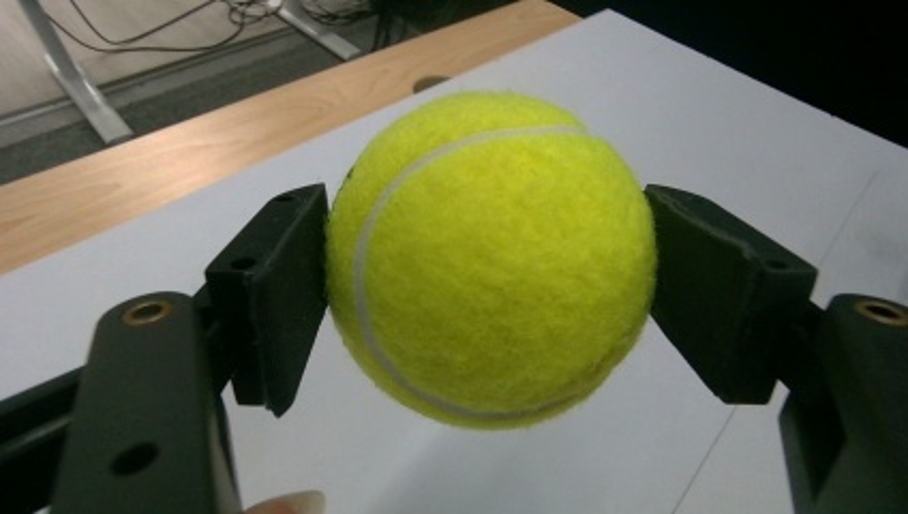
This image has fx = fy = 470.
To pick up the tennis ball, how wide is it across? [centimetres]
Answer: 6.5
What depth does the camera see the tennis ball at? [centimetres]
Answer: 7.8
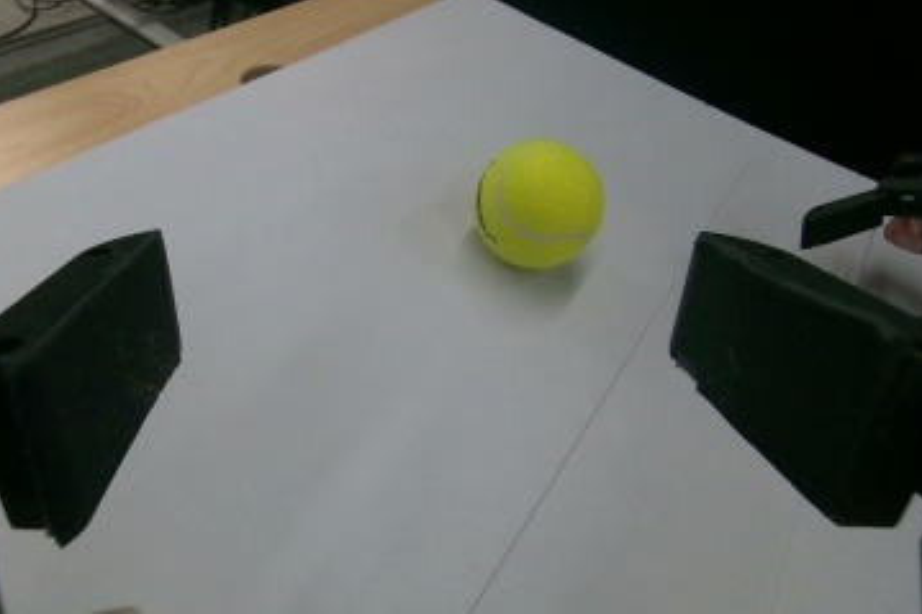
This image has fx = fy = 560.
To pick up the ball, how wide is it across? [centimetres]
Answer: 6.3
What depth does the camera see the ball at? [centimetres]
Answer: 26.7
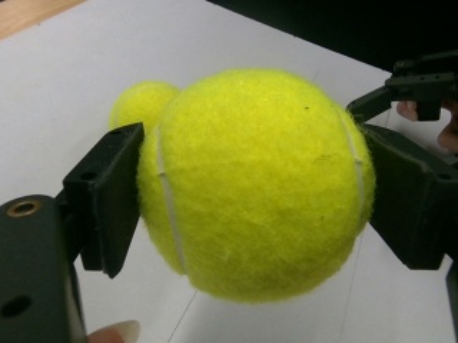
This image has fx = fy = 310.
To pick up the held tennis ball, how wide is it across? [centimetres]
Answer: 6.7
What depth does the camera see the held tennis ball at? [centimetres]
Answer: 7.6
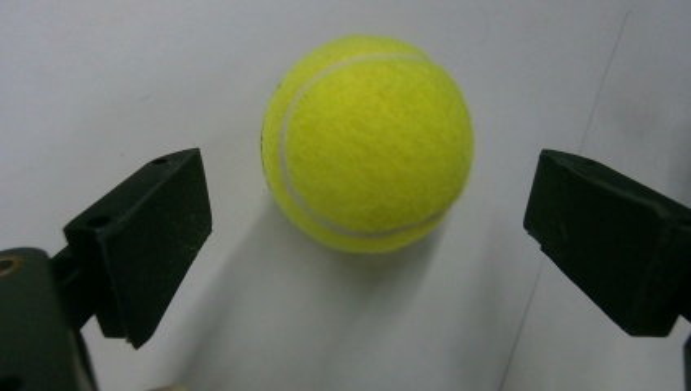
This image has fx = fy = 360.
What depth does the camera see the ball at? [centimetres]
Answer: 8.3
